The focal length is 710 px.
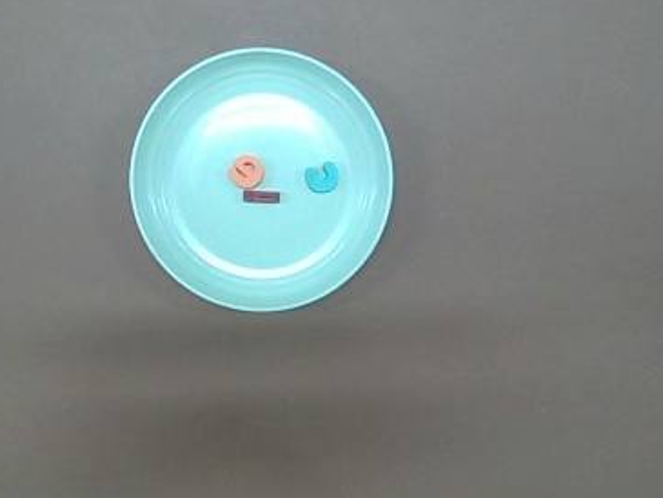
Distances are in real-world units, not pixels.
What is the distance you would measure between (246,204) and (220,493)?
0.797 feet

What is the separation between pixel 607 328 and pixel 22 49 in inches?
20.27

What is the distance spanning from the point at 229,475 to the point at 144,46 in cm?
35.2

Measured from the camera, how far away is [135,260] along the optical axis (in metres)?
0.55

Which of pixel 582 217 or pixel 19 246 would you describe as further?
pixel 582 217

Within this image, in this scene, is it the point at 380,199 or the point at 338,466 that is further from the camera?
the point at 338,466

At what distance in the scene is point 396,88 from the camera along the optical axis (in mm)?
554

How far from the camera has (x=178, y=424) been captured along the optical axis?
0.57m

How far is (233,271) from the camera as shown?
54.8 centimetres

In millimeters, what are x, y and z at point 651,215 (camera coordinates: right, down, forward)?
(255, -27, 587)

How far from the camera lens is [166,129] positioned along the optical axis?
0.52 meters

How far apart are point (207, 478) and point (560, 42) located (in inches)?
17.66

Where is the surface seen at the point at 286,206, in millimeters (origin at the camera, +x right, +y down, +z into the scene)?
(-36, -33, 548)

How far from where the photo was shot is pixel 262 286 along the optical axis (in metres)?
0.55

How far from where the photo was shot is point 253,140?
0.54 metres

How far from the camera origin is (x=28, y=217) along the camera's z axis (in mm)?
536

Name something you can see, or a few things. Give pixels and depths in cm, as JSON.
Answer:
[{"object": "green plate", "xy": [193, 235], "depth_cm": 54.3}]
